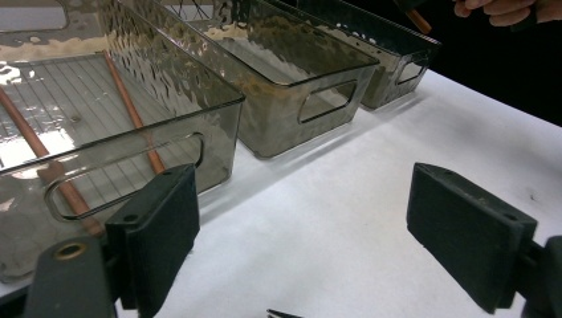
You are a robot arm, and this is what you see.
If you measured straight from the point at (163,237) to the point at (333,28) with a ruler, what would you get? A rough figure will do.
14 inches
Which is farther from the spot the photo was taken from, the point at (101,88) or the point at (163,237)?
the point at (101,88)
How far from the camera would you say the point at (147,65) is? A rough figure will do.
11 inches
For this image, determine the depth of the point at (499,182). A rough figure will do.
12 inches
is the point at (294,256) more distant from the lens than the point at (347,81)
no
